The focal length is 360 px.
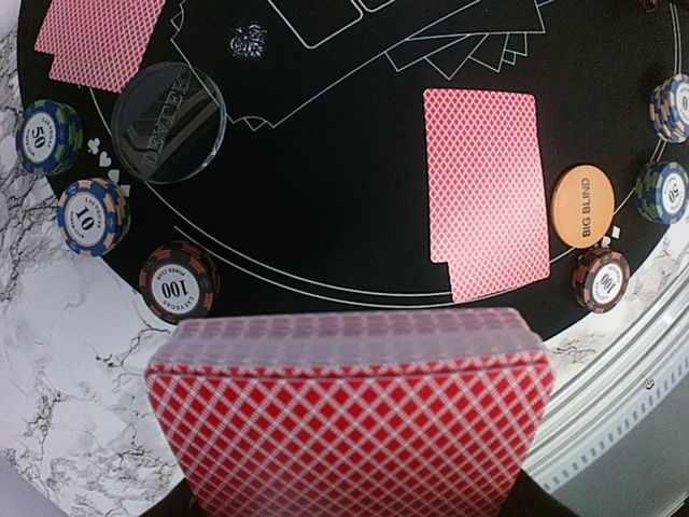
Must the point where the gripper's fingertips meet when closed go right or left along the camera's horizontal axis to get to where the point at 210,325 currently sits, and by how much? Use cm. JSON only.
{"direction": "left", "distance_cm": 2.6}

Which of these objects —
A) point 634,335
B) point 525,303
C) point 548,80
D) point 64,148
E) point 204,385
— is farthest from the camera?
point 634,335

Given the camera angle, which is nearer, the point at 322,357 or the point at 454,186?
the point at 322,357

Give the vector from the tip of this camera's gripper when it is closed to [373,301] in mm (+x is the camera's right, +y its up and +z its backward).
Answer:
(10, 35, -97)

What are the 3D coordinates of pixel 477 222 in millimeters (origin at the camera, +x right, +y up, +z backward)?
(66, 23, -180)

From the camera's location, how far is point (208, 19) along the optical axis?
0.464 ft

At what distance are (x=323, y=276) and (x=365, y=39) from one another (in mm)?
120

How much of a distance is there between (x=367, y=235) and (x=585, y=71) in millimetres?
161

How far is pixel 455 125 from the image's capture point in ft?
0.54

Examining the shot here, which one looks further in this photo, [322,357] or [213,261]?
[213,261]

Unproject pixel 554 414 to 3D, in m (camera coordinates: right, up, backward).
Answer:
(0.156, -0.113, -0.233)

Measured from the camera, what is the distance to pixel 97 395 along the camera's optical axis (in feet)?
0.66

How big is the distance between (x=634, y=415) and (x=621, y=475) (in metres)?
0.10

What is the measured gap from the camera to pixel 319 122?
0.530ft

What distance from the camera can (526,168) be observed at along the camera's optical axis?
174 millimetres

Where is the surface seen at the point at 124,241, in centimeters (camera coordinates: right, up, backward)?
(-12.3, 1.3, -17.0)

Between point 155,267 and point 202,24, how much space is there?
0.12 metres

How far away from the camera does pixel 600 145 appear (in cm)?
17.2

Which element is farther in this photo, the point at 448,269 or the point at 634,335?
the point at 634,335

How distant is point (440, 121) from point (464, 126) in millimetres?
13

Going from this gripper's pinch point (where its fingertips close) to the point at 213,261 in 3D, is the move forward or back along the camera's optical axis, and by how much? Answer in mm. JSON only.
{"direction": "forward", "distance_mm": 82}

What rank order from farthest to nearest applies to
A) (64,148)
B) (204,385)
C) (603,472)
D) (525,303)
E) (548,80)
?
(603,472), (525,303), (548,80), (64,148), (204,385)

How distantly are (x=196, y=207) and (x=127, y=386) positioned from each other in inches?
5.22

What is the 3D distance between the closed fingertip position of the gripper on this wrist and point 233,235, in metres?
0.12

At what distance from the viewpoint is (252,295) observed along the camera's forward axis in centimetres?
18.4

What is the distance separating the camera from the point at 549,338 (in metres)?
0.21

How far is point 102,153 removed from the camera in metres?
0.16
